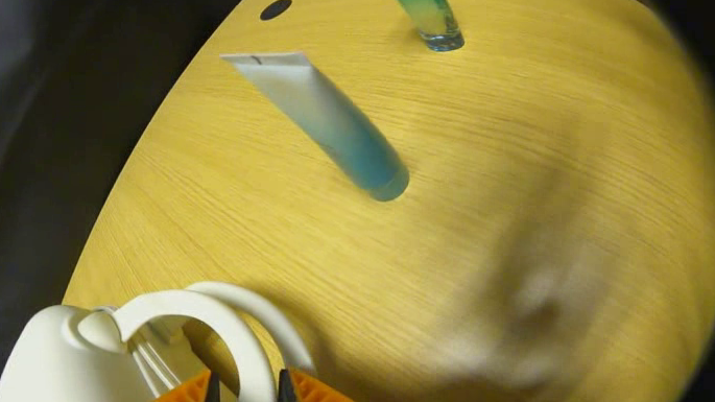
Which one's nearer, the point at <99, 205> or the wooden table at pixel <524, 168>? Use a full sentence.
Looking at the point at <99, 205> and the wooden table at pixel <524, 168>, what sits nearer the lens is the wooden table at pixel <524, 168>.

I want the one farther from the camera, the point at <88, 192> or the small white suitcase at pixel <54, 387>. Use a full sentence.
Checking the point at <88, 192> against the small white suitcase at pixel <54, 387>, the farther from the camera turns out to be the point at <88, 192>.

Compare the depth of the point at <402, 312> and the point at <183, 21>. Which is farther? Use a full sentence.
Ranking the point at <402, 312> and the point at <183, 21> by depth, the farther comes out as the point at <183, 21>.

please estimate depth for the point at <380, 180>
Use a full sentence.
Measured from the camera, the point at <380, 180> is 0.186 m away.

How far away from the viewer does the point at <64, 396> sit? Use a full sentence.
The distance between the lens and the point at <64, 396> is 0.072 m.

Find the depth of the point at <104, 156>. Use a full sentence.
The z-distance from the camera to the point at <104, 156> is 0.422 m.

